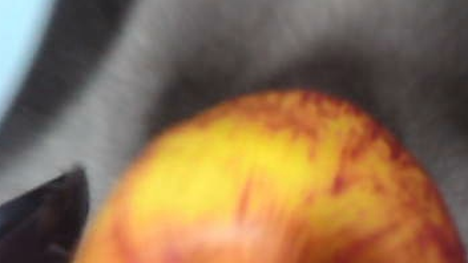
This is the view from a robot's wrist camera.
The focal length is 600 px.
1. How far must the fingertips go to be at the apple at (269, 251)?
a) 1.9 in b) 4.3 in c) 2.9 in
a)
